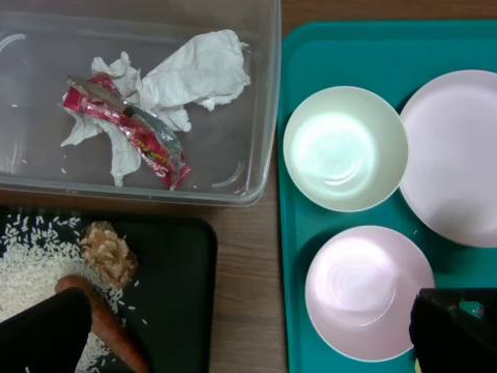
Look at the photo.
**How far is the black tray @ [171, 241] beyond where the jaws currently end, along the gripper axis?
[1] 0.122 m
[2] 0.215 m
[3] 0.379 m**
[2] 0.215 m

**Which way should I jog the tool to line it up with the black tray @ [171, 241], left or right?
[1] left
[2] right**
[1] left

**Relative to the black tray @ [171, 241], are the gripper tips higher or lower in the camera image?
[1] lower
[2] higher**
[1] lower

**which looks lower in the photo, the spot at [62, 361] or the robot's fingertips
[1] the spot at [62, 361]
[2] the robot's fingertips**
[1] the spot at [62, 361]

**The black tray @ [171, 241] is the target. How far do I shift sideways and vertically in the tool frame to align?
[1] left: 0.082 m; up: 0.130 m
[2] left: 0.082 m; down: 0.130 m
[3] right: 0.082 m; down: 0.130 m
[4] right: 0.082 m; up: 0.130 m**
[2] left: 0.082 m; down: 0.130 m

